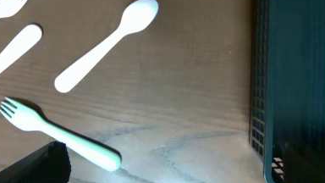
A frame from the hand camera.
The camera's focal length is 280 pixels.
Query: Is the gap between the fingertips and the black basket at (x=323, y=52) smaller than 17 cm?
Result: No.
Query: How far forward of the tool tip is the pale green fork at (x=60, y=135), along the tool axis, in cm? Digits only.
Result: 18.2
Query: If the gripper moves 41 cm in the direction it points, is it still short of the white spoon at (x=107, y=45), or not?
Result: No.
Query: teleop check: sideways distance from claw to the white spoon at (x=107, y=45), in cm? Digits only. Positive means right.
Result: -7.9
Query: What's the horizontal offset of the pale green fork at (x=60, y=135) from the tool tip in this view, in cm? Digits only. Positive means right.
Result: -13.3
